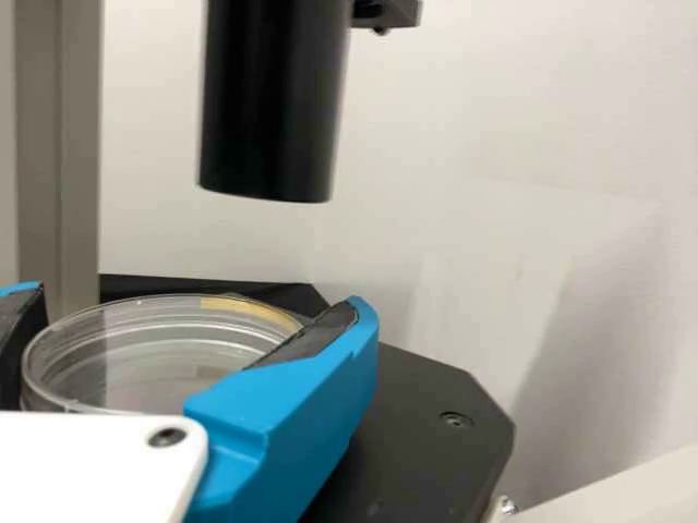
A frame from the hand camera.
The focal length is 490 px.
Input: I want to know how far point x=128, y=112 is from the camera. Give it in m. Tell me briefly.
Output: Relative to the camera, point x=128, y=112 sits at a depth of 0.618m.
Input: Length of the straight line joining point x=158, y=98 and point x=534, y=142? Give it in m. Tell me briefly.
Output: As the crow flies, point x=158, y=98 to point x=534, y=142 is 0.466m.
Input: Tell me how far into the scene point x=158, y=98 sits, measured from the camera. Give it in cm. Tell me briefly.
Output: From where the picture was taken, point x=158, y=98 is about 61.5cm away.
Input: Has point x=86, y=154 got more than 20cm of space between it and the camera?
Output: Yes.
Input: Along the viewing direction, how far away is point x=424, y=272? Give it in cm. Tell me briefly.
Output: Point x=424, y=272 sits 50.3cm from the camera.
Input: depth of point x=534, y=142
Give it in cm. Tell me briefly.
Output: Looking through the camera, point x=534, y=142 is about 35.9cm away.
